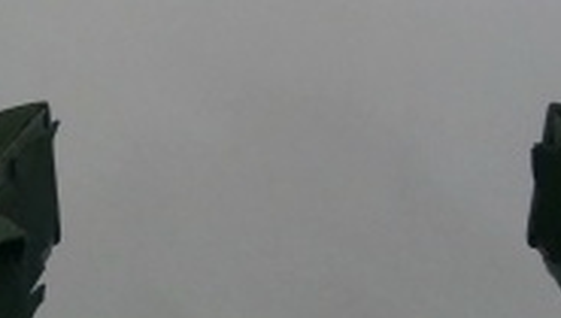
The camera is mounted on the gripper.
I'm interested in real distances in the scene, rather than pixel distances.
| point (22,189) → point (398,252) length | 13 cm |
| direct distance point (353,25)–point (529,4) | 7 cm |
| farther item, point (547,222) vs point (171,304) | point (171,304) |
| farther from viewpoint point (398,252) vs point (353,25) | point (353,25) |
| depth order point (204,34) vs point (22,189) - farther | point (204,34) |
